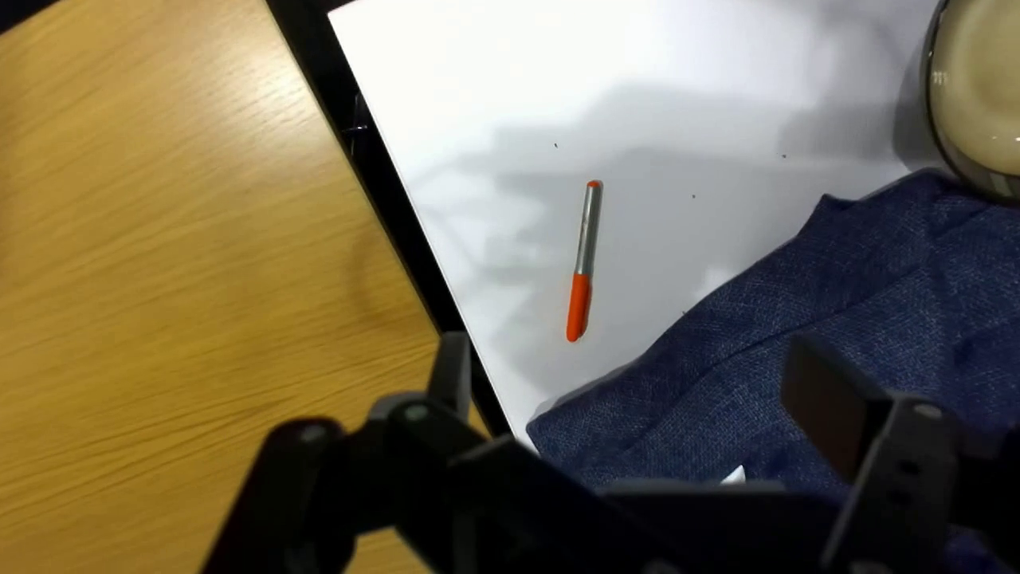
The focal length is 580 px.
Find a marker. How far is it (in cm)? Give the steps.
Location: (593, 194)
Endpoints: (574, 341), (595, 180)
Size in the image = sqrt((595 - 574)^2 + (341 - 180)^2) = 162 px
Physical size ≈ 14.0 cm
Distance from the camera = focal length * physical size / size in the image = 580 * 14.0 / 162 = 50.1 cm
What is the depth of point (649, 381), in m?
0.48
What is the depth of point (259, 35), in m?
0.41
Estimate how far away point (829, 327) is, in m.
0.44
